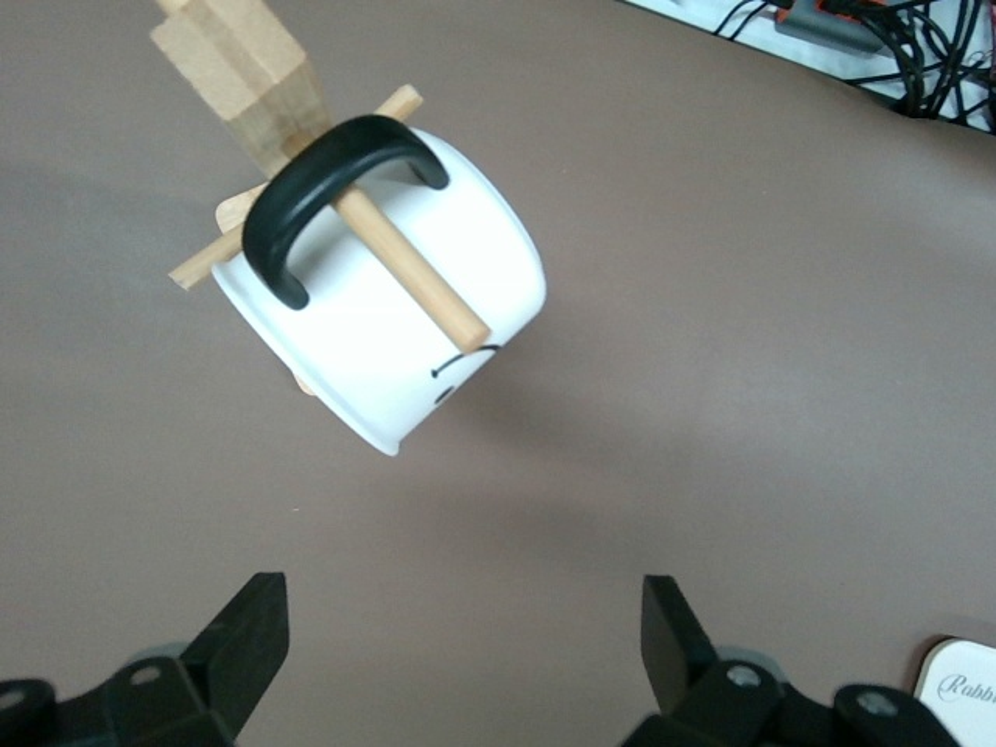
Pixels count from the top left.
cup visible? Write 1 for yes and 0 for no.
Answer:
1
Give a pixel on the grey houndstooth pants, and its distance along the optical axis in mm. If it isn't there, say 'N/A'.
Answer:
N/A
